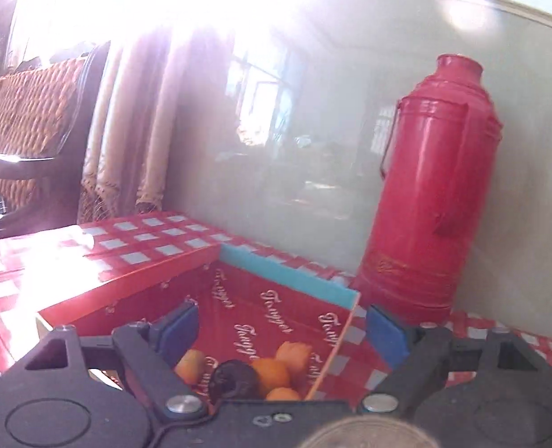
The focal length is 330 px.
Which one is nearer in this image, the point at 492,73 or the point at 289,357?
the point at 289,357

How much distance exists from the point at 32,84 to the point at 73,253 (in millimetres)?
918

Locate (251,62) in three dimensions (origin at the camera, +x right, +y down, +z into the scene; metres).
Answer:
(-0.051, -0.327, 0.616)

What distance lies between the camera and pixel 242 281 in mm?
364

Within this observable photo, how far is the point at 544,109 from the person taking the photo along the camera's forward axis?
38.3 centimetres

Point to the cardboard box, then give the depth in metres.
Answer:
(135,279), 0.252 metres

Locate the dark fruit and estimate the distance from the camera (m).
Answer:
(232, 378), 0.193 m

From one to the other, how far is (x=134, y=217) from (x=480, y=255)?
23.44 inches

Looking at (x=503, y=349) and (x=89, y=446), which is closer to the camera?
(x=89, y=446)

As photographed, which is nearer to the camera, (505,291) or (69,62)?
(505,291)

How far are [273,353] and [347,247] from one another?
314mm

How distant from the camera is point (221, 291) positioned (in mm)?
372

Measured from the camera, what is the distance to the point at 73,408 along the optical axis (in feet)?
0.16

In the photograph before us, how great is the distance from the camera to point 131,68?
1.900 feet

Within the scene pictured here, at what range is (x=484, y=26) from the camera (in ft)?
1.34

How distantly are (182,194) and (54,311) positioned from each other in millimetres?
562

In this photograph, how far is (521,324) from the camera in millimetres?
428

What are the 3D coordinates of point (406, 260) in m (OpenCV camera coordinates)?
(0.158, 0.044, 0.381)

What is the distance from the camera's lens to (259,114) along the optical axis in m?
0.62
